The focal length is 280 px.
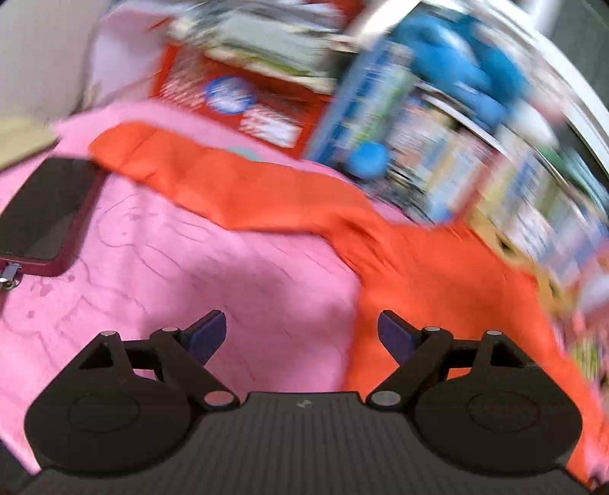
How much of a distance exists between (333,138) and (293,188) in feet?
0.778

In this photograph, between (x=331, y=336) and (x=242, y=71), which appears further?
(x=242, y=71)

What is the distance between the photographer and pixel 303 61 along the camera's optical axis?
1.222 ft

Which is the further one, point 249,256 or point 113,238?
point 249,256

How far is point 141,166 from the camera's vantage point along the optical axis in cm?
24.4

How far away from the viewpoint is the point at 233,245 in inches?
9.59

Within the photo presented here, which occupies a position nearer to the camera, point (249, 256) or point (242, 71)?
point (249, 256)

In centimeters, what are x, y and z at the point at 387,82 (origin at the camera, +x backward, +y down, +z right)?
(-43.2, -29.3, 14.9)

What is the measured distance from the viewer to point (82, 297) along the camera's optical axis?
0.456 feet

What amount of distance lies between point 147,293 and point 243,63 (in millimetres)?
376

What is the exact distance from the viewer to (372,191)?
1.665 feet

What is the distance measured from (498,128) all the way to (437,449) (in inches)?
25.38

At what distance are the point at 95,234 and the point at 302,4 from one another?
0.444 meters

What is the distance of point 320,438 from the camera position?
47 millimetres

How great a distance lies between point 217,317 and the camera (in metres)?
0.123

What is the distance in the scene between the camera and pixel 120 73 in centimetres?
36.4

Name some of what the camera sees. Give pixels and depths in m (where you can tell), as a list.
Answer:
- orange puffer jacket (438, 274): 0.321 m
- red crate (243, 103): 0.473 m
- maroon case (41, 213)
- pink quilted cover (228, 274): 0.216 m

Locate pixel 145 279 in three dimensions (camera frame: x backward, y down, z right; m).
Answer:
(-0.175, 0.023, -0.110)
